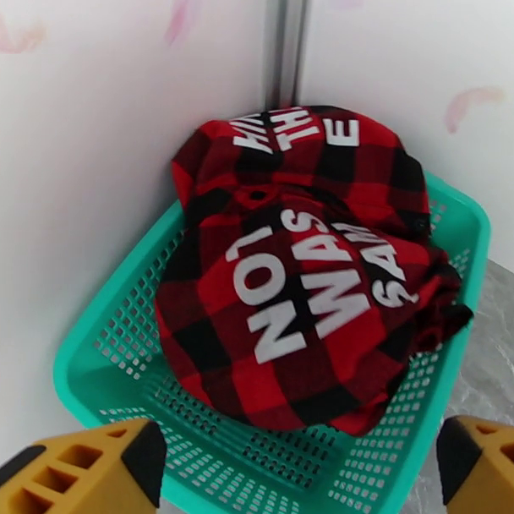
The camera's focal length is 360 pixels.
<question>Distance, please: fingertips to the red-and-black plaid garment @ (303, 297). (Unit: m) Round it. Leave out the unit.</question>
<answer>0.14</answer>
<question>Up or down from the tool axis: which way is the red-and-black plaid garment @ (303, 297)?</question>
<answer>down</answer>
